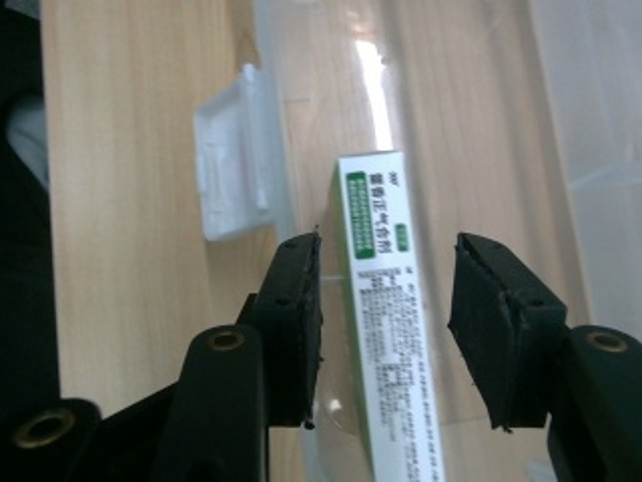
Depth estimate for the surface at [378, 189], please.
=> About 180 millimeters.
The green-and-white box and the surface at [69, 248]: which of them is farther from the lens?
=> The surface at [69, 248], by depth.
